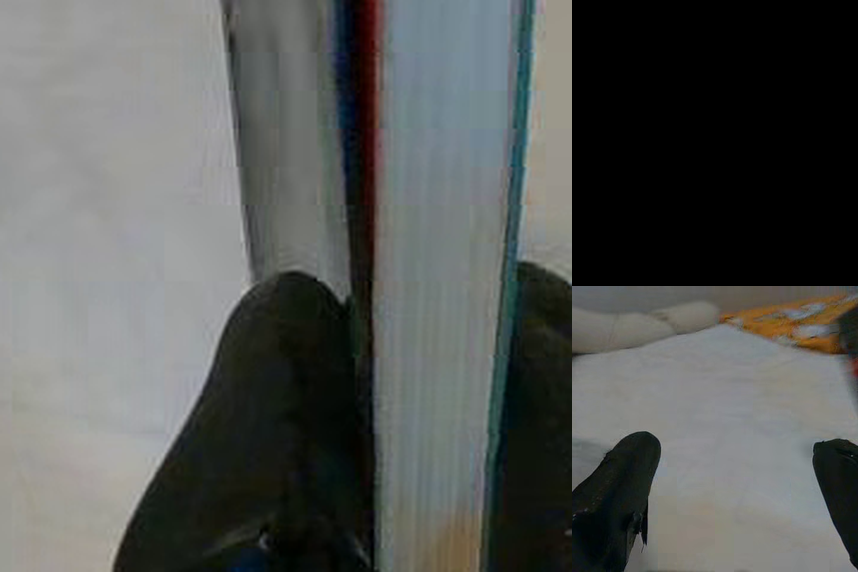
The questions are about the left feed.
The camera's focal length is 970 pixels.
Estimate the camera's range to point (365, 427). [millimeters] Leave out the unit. 70
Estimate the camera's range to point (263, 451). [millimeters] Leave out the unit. 66
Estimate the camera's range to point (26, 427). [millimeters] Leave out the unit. 306
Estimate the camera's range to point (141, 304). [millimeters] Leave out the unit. 334
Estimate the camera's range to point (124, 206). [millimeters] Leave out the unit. 371
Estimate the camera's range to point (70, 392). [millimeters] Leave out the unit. 314
